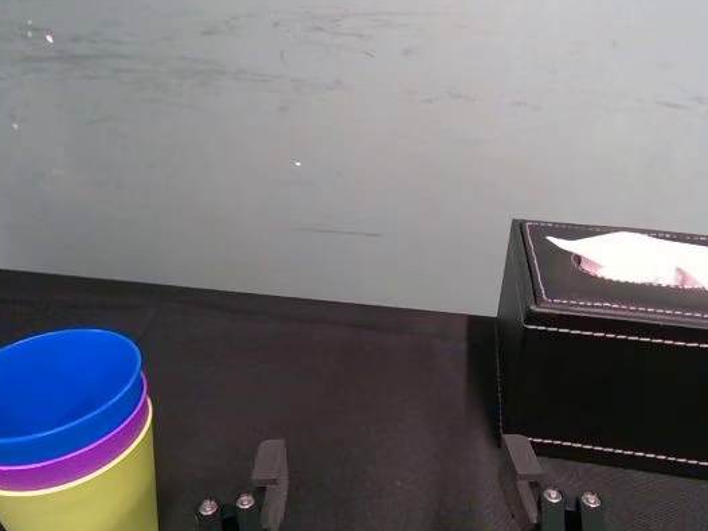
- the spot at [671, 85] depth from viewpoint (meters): 0.559
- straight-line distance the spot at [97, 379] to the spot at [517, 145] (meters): 0.528
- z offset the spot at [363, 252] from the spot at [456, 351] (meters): 0.325
